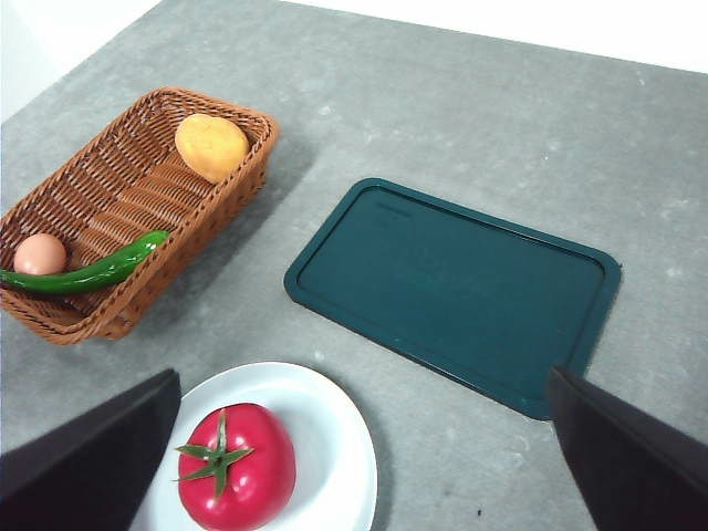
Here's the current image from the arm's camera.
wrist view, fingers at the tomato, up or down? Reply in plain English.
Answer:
Down, in the camera frame.
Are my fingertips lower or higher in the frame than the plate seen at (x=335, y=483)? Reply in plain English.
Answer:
In the frame, the fingertips appear higher than the plate seen at (x=335, y=483).
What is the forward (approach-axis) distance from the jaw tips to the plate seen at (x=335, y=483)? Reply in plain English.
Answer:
Approximately 18 cm.
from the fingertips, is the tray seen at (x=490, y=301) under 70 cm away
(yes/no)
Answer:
yes
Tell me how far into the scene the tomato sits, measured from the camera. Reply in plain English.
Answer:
The depth is 32 cm.
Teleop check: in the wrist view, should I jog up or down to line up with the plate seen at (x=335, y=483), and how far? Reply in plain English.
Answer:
Nudge it 21 cm down.
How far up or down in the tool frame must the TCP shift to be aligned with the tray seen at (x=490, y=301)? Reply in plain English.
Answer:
Move 11 cm down.
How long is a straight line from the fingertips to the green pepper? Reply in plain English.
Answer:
About 42 cm straight-line.
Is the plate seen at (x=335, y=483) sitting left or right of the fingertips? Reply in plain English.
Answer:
Left.
